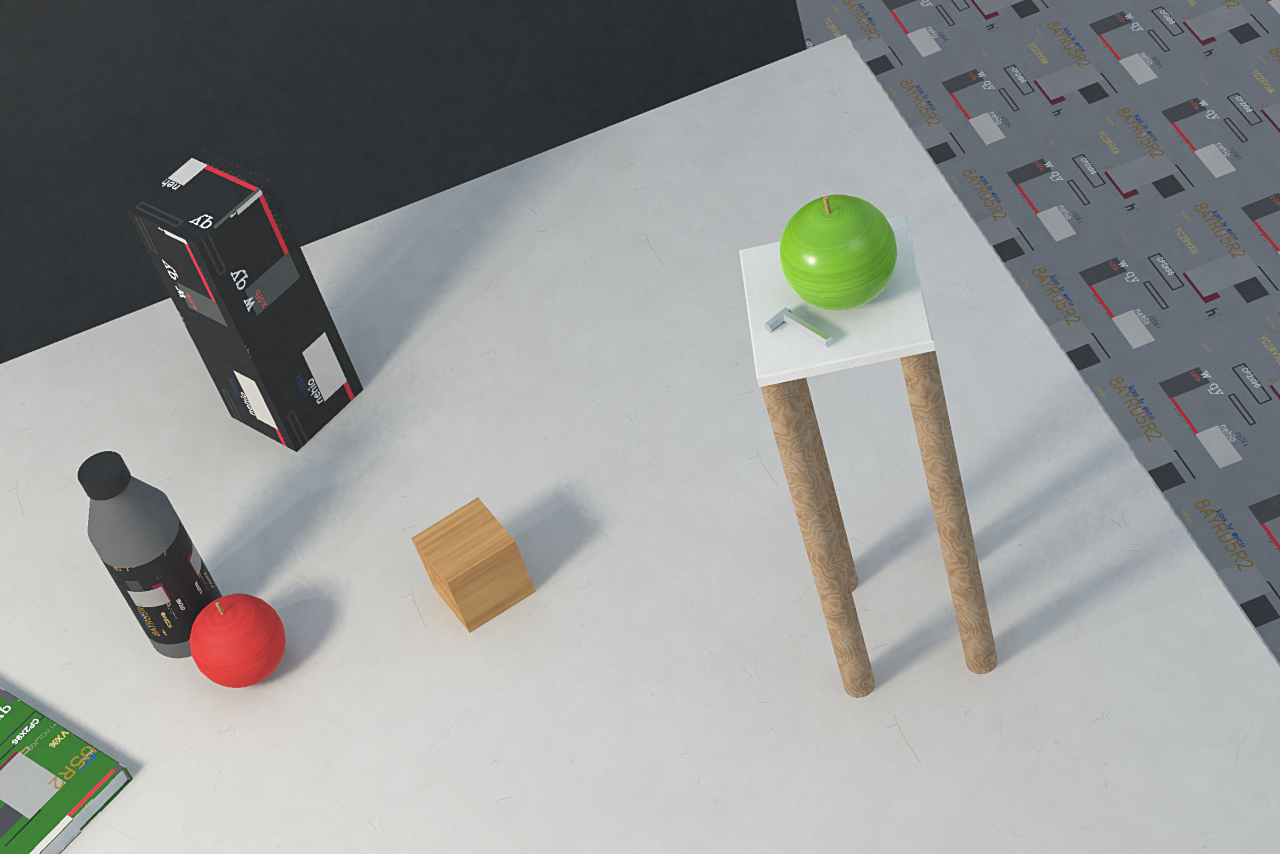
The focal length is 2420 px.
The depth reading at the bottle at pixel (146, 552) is 1.52 m.
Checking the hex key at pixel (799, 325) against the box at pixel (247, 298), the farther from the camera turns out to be the box.
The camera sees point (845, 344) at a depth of 1.25 m.
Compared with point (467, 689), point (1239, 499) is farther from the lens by 0.91 m.
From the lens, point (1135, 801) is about 1.35 m away.
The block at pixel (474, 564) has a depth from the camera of 1.52 m.
